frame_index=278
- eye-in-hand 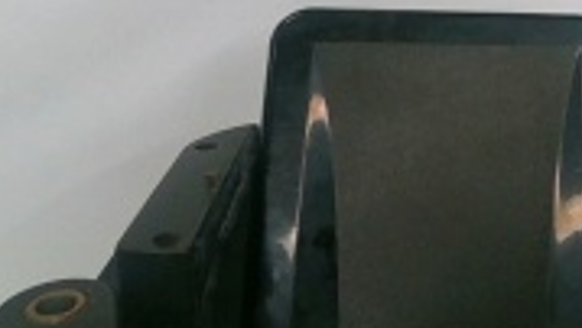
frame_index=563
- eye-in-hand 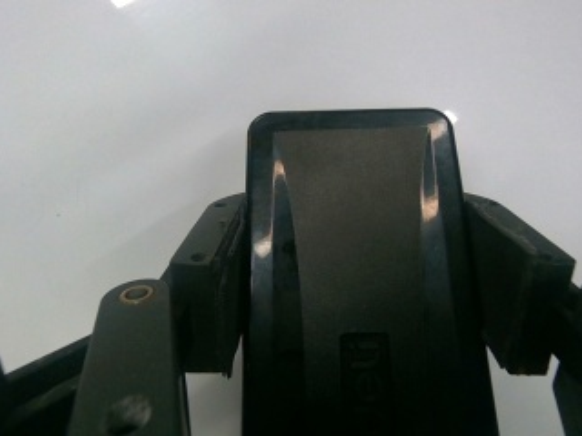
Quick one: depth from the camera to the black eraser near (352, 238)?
around 0.081 m

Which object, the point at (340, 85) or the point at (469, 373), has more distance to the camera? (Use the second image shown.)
the point at (340, 85)

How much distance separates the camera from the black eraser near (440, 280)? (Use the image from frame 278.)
around 0.078 m

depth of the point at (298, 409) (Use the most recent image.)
around 0.072 m

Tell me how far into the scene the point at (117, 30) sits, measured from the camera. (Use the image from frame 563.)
around 0.154 m

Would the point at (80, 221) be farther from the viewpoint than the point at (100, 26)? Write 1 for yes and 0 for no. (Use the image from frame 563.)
0

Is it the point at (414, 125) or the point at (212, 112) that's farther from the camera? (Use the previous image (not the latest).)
the point at (212, 112)

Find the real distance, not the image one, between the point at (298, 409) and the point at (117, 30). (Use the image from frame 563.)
around 0.152 m

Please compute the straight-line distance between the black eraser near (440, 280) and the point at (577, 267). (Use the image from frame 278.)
around 0.016 m

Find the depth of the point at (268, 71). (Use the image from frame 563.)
around 0.146 m

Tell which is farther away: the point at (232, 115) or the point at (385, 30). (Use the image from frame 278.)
the point at (232, 115)

